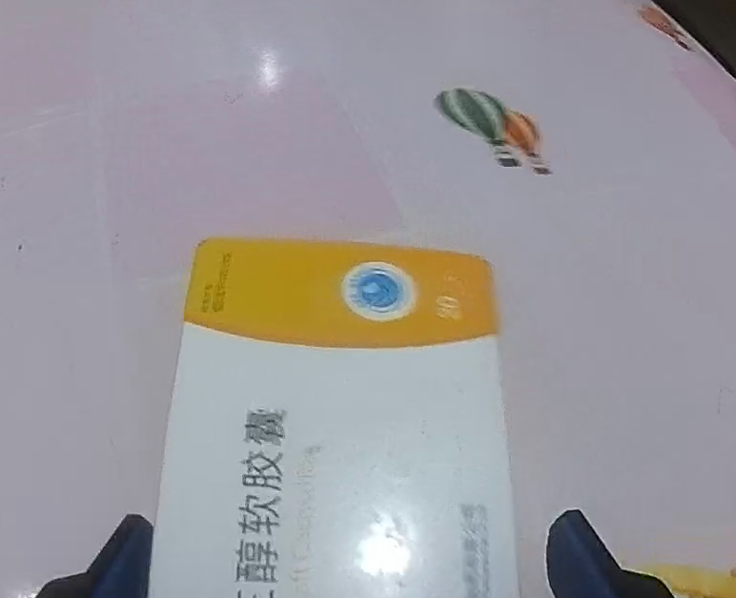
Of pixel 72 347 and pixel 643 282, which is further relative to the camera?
pixel 643 282

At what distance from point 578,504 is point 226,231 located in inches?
4.91

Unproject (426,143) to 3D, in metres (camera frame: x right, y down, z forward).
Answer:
(0.021, -0.057, 0.207)

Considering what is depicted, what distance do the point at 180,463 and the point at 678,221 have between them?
200 mm

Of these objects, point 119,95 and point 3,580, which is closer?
point 3,580

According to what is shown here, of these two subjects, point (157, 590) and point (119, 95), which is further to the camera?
point (119, 95)

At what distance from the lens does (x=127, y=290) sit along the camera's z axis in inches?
6.07

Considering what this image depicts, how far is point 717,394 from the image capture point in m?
0.164

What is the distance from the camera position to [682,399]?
0.160 m

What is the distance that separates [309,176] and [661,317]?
12.5cm

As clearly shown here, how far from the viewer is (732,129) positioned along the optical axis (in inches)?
10.44

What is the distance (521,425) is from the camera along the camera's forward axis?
14.7cm

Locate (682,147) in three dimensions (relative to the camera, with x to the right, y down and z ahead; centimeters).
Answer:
(14.6, -7.5, 24.2)

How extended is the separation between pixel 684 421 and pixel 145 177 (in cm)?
18.6

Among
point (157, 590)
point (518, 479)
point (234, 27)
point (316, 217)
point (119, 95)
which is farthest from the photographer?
point (234, 27)

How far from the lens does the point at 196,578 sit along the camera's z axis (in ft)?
0.293

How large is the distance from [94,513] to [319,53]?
19.6 cm

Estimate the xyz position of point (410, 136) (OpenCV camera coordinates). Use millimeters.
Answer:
(15, -59, 208)

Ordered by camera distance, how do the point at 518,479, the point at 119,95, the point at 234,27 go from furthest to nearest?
the point at 234,27, the point at 119,95, the point at 518,479

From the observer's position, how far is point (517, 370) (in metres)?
0.157

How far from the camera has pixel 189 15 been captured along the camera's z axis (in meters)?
0.244

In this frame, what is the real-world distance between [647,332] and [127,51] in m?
0.231

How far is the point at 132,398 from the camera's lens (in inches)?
5.37
